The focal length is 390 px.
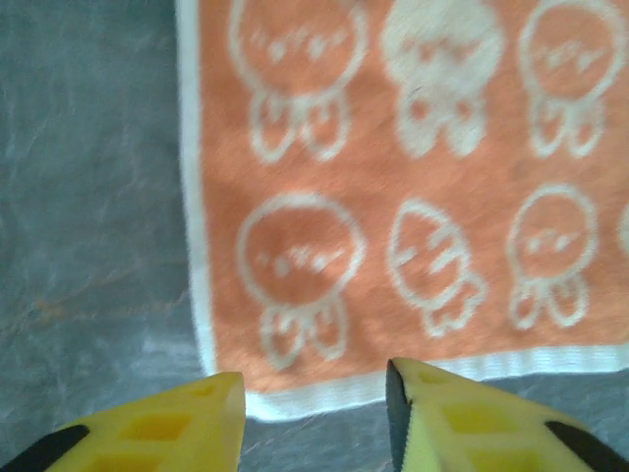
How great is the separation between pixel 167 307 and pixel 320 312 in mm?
59

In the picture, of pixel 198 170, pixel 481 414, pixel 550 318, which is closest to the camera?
pixel 481 414

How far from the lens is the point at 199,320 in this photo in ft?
0.448

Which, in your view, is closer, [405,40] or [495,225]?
[405,40]

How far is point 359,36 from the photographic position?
0.146 m

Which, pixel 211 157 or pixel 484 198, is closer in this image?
pixel 211 157

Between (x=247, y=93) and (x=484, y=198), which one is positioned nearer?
(x=247, y=93)

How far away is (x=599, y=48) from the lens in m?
0.169

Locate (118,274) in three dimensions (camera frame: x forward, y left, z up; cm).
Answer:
(14.2, 7.1, -1.4)

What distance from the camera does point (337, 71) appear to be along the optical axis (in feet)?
0.479

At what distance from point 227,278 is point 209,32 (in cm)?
8.6

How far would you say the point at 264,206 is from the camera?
0.466 ft

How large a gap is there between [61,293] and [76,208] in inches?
1.24

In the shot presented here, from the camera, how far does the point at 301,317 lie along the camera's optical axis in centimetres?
14.7

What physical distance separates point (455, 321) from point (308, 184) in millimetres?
89

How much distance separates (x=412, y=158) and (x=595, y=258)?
10.6 centimetres

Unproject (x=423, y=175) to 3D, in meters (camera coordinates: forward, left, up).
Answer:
(0.159, -0.047, 0.025)

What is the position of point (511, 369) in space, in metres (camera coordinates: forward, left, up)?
(0.175, -0.092, -0.060)

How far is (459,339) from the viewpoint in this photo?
0.563ft

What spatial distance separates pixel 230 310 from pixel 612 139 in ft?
0.618

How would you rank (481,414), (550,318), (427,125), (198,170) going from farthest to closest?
(550,318) → (427,125) → (198,170) → (481,414)

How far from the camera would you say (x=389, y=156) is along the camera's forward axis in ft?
0.508

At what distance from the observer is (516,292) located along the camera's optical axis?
17.5 cm
